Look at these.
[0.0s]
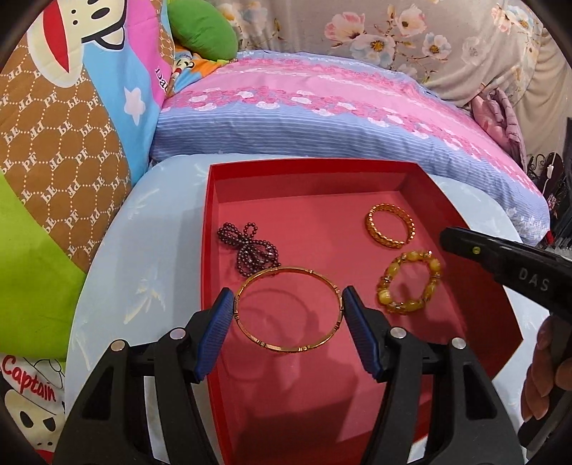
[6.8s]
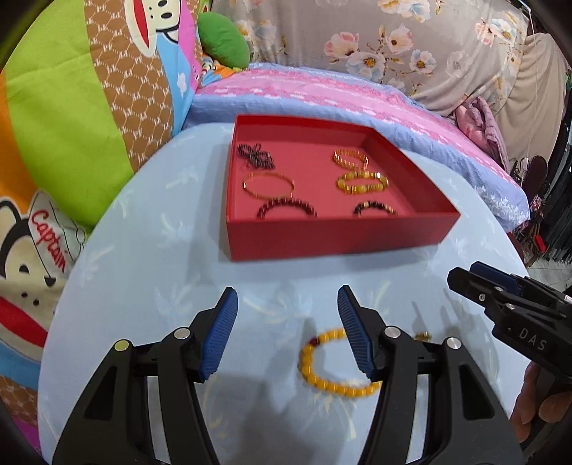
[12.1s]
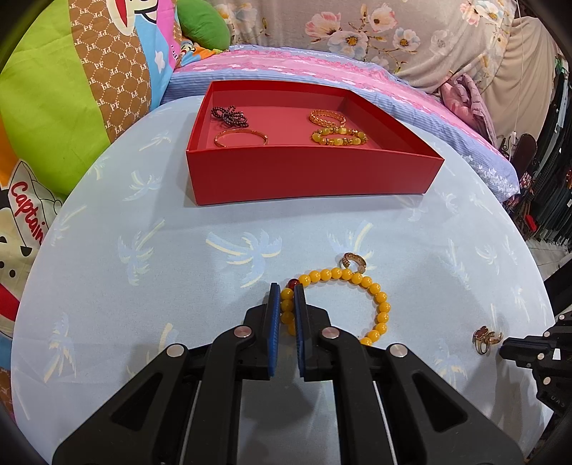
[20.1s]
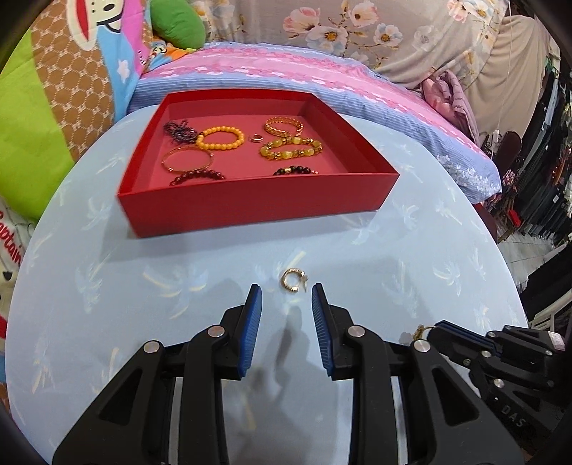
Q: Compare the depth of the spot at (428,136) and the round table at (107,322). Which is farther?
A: The spot at (428,136).
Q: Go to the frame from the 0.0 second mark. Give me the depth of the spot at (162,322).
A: 0.142 m.
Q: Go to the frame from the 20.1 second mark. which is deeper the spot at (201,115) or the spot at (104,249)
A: The spot at (201,115).
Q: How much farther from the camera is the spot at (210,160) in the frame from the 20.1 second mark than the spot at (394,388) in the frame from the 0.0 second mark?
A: 0.188 m.
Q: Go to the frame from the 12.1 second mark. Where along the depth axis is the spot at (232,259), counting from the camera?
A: 0.139 m.
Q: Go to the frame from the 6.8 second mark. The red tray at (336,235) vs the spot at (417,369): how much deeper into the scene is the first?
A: 0.119 m.
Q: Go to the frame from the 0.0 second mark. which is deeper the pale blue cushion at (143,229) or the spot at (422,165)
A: The spot at (422,165).
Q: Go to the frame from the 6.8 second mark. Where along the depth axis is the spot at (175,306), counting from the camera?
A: 0.145 m.
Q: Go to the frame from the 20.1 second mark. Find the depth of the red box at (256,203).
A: 0.166 m.
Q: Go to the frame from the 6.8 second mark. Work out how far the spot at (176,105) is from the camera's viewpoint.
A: 0.329 m.
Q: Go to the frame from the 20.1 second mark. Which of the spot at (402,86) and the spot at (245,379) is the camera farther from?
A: The spot at (402,86).
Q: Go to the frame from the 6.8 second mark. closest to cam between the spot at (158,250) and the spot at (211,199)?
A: The spot at (158,250).
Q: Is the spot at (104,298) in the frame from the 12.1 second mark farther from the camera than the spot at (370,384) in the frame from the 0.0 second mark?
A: No.
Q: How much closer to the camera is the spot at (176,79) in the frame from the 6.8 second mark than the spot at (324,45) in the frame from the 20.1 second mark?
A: 0.558 m.
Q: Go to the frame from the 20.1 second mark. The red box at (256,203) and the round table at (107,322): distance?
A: 0.149 m.
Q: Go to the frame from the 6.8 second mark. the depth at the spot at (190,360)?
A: 0.064 m.
